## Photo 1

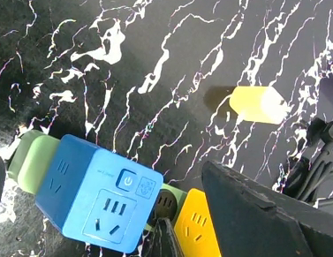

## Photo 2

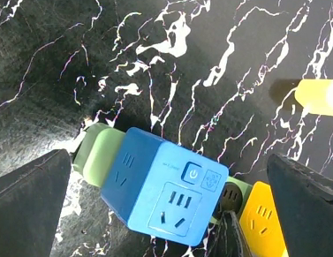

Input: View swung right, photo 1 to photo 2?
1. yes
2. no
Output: 2
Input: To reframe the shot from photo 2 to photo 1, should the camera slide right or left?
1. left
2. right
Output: 2
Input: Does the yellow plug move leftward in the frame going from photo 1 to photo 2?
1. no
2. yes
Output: 1
